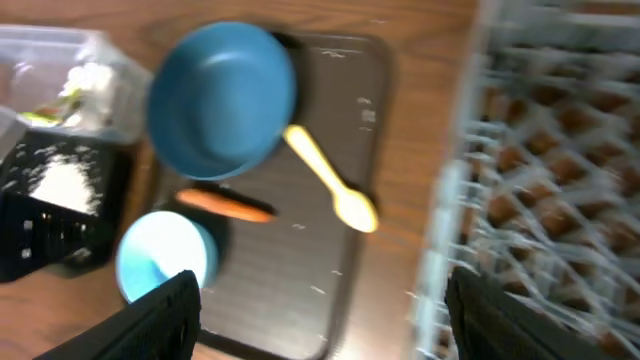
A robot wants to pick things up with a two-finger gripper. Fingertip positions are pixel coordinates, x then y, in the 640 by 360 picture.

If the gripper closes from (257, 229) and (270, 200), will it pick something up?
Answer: No

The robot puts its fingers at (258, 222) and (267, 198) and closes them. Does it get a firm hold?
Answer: No

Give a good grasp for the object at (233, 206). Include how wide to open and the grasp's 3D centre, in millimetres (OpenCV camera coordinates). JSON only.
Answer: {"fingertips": [[224, 218], [230, 193]], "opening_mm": 33, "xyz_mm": [-115, 35, 416]}

